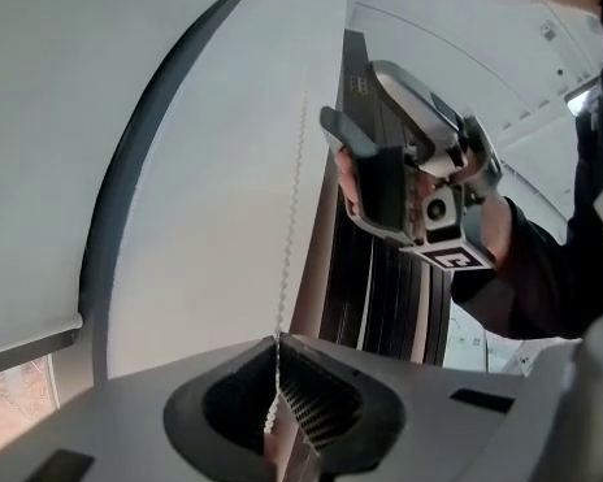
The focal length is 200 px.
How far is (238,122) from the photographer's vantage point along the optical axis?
239 millimetres

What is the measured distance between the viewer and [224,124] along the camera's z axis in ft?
0.772

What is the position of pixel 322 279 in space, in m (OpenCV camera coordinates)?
(0.032, 0.056, 0.283)

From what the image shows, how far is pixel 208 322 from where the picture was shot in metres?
0.201

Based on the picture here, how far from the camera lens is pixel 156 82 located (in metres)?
0.189

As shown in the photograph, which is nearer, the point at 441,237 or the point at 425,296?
the point at 441,237

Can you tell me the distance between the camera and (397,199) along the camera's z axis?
17.2 centimetres

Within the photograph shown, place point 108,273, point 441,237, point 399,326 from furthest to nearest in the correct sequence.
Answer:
point 399,326 → point 108,273 → point 441,237

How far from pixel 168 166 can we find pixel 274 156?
144mm

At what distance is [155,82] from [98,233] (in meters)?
0.228

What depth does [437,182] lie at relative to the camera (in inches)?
6.22

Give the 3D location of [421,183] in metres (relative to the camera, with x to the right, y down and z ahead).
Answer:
(0.113, -0.053, 0.170)

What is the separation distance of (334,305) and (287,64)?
1.321 ft

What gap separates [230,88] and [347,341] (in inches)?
16.96

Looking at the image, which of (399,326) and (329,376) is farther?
(399,326)

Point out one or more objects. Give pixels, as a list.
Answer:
- bead chain (293, 215)

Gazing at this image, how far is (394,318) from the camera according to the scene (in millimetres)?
403

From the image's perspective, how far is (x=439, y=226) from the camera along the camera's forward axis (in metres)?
0.147
